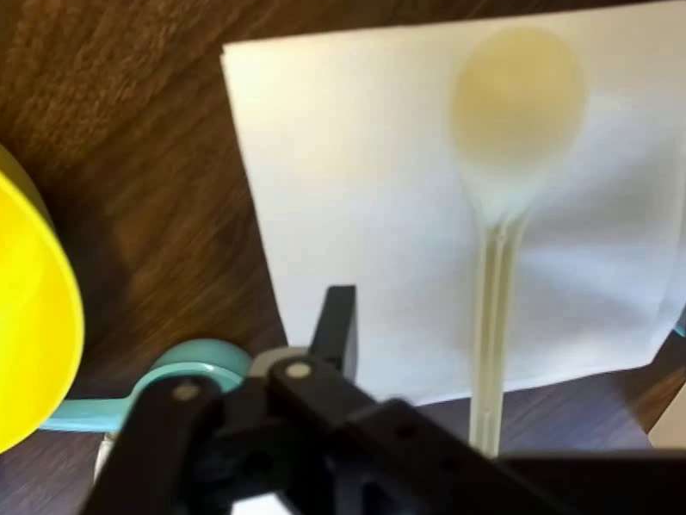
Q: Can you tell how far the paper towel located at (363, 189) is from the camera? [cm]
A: 16.5 cm.
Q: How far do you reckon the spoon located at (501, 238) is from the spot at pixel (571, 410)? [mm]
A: 270 mm.
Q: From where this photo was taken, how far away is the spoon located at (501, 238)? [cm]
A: 17.2 cm.
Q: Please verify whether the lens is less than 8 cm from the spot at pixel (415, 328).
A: No.
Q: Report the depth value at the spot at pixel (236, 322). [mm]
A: 331 mm.
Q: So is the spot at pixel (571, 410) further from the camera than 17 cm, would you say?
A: Yes.
